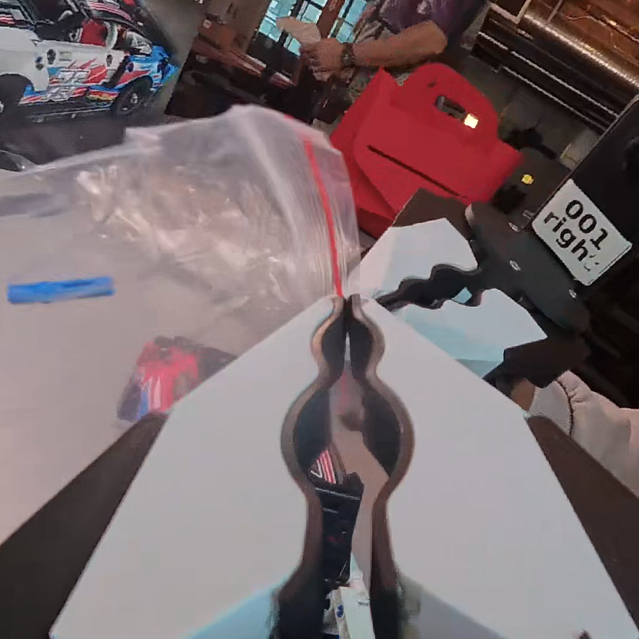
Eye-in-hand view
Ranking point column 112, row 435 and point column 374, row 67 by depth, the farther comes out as point column 374, row 67.
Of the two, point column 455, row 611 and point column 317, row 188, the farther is point column 317, row 188.
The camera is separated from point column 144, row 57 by 684 millimeters.
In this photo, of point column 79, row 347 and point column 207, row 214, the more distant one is point column 79, row 347.
